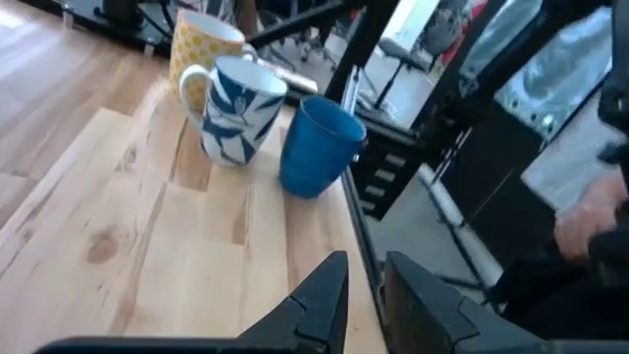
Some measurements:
If the tan mug at pixel (202,45) were nudged toward the picture's centre line, which way would it travel, left or right?
=> right
Numbering them 1 and 2 from the right in this photo, which gets number 1, the blue mug at pixel (318,146) or the tan mug at pixel (202,45)?
=> the blue mug
